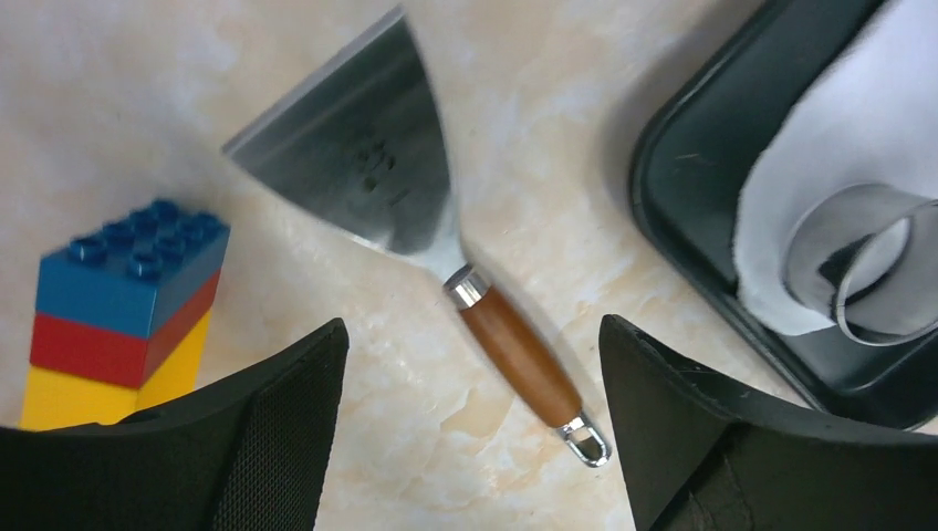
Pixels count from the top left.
> Which way should the camera turn, left or right, for the black tray located at <871, 384> to leave the frame before whatever is at the centre of the current view does?
Left
> If this photo were printed on thin paper and viewed from the printed side, on which side would the black tray located at <871, 384> be: right or left?
Right
> Picture a shutter sliding down over the image from the top. Which gets covered first: the scraper or the wooden handle?
The scraper
> If you flipped this picture across its vertical axis, on which side of the scraper would the wooden handle be: right or left?
Left
> From the camera, which is not to the right of the other, the wooden handle or the scraper?
The scraper
